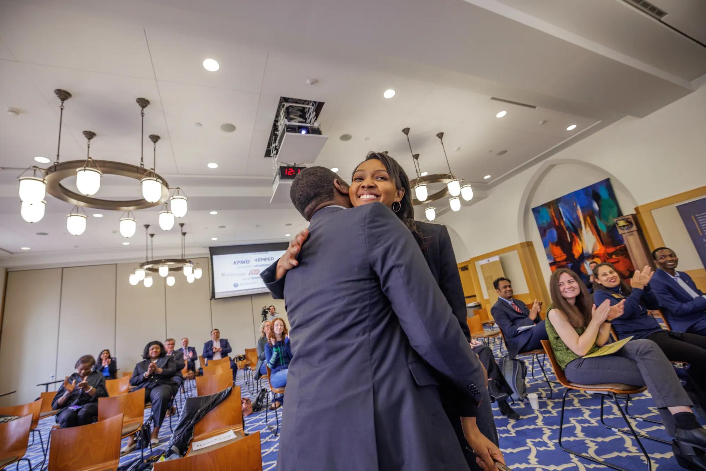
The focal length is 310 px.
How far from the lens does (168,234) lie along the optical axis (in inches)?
350

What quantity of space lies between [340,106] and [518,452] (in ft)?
14.1

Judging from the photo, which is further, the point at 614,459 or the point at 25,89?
the point at 25,89

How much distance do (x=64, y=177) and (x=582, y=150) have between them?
8896 millimetres

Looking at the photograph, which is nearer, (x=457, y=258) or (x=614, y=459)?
(x=614, y=459)

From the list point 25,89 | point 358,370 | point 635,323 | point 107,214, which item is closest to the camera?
point 358,370

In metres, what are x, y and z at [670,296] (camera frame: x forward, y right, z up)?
(2.92, 2.95, -0.56)

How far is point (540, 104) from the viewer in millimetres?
4770

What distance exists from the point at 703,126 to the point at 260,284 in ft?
35.5

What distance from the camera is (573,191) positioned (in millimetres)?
7551

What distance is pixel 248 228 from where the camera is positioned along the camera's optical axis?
925cm

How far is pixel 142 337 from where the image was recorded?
32.3 ft

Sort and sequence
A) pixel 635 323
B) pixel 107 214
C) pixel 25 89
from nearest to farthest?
pixel 635 323, pixel 25 89, pixel 107 214

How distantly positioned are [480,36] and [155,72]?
135 inches

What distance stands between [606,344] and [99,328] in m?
12.2

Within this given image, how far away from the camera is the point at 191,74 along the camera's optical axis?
11.6ft

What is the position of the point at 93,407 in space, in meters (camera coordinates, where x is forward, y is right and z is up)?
(3.96, -3.28, -2.18)

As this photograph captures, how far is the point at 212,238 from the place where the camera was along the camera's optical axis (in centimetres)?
978

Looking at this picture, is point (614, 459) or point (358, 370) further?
point (614, 459)

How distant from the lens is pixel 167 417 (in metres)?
5.35

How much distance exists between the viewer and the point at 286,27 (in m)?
2.71

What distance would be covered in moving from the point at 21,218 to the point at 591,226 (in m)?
12.3

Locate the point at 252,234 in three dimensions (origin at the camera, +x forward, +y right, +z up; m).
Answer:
(10.05, -3.21, 0.02)
